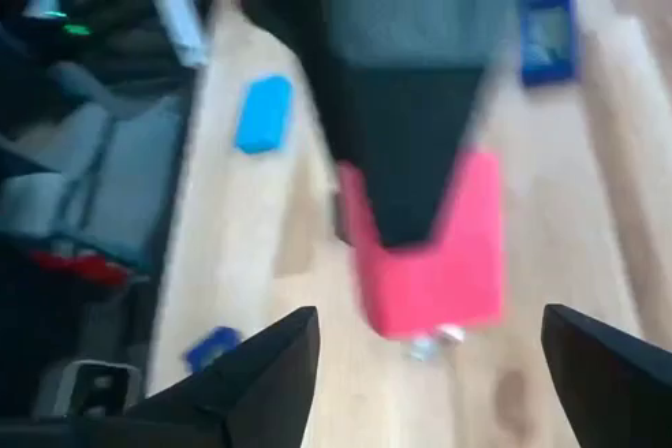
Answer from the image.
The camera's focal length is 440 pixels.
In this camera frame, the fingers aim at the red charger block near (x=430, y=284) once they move up.
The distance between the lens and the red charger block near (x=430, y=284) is 10 centimetres.
